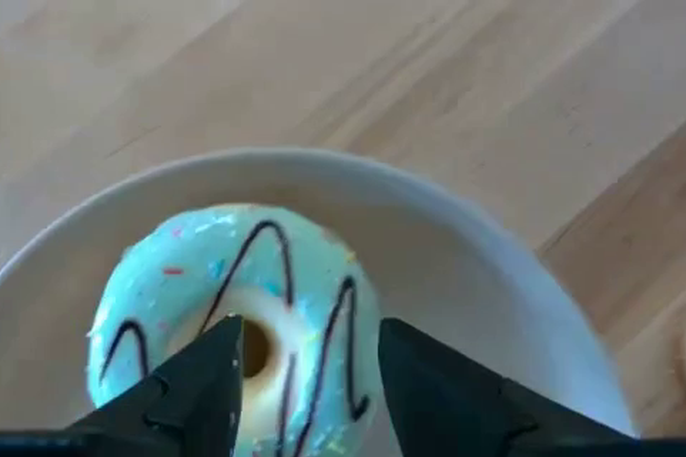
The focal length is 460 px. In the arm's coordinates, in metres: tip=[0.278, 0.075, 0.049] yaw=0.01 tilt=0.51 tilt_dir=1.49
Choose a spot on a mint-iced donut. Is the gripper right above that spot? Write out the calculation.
Mint-iced donut: pixel (315, 320)
Where the gripper would land: (316, 341)
Offset right in the image ≈ 0.000 m
Offset up in the image ≈ 0.006 m
Image right, in the arm's axes = (cos(yaw), sin(yaw)) = (cos(0.01), sin(0.01)) = (1.000, 0.010)
Image up, in the arm's axes = (-sin(yaw), cos(yaw)) = (-0.010, 1.000)
Move = offset right * image right + offset up * image up = 0.000 * (1.000, 0.010) + 0.006 * (-0.010, 1.000) = (0.000, 0.006) m
Goal = tip + move = (0.278, 0.075) + (0.000, 0.006) = (0.278, 0.081) m
Length of the move = sqrt(0.000^2 + 0.006^2) = 0.006 m
Lined up (within 0.02 m)? 0.006 < 0.02, so yes
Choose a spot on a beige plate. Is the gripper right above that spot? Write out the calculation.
Beige plate: pixel (489, 286)
Where the gripper would land: (316, 341)
Offset right in the image ≈ 0.062 m
Offset up in the image ≈ 0.018 m
Image right, in the arm's axes = (cos(yaw), sin(yaw)) = (cos(0.01), sin(0.01)) = (1.000, 0.010)
Image up, in the arm's axes = (-sin(yaw), cos(yaw)) = (-0.010, 1.000)
Move = offset right * image right + offset up * image up = 0.062 * (1.000, 0.010) + 0.018 * (-0.010, 1.000) = (0.062, 0.019) m
Goal = tip + move = (0.278, 0.075) + (0.062, 0.019) = (0.340, 0.094) m
Length of the move = sqrt(0.062^2 + 0.019^2) = 0.065 m
Lined up (within 0.02 m)? 0.065 >= 0.02, so no
